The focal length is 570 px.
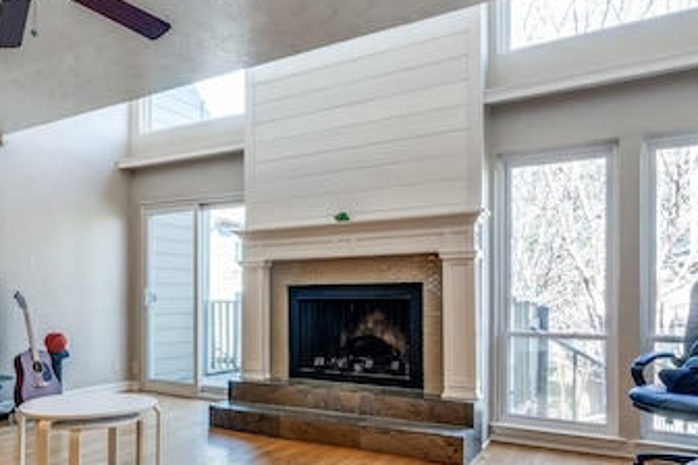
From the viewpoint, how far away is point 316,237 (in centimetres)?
464

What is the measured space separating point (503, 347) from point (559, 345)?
1.19 ft

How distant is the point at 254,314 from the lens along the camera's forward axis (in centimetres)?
477

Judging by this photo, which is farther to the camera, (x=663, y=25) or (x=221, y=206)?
(x=221, y=206)

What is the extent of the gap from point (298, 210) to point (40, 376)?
8.12ft

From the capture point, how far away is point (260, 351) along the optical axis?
4.70 metres

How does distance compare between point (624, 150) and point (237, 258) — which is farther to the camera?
point (237, 258)

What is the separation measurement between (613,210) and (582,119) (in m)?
0.66

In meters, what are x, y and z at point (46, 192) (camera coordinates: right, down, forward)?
(-2.84, -0.40, 5.00)

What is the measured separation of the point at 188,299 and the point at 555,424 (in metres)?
3.53

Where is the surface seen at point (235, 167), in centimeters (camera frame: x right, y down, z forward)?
(-114, -63, 560)

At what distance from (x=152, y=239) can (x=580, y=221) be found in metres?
3.94

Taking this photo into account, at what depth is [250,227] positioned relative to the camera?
4.87 m

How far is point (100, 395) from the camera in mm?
2913

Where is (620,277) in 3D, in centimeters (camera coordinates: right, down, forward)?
(173, 33, 430)

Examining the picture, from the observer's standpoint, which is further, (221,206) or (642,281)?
(221,206)

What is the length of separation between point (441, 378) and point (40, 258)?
3.62 metres

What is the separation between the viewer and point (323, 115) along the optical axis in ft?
15.8

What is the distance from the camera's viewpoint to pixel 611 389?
4.24m

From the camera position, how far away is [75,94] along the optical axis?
3.80m

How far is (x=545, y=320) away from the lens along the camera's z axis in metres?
4.50
